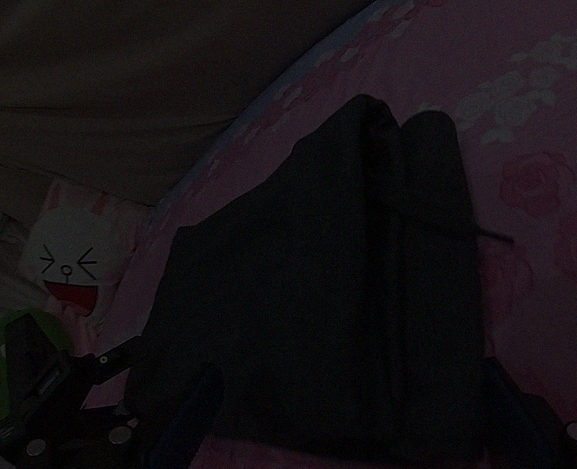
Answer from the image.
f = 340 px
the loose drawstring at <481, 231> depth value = 129 millimetres
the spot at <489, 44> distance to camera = 197 millimetres
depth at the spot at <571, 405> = 70 millimetres
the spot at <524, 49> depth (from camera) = 166 millimetres
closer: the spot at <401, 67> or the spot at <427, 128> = the spot at <427, 128>
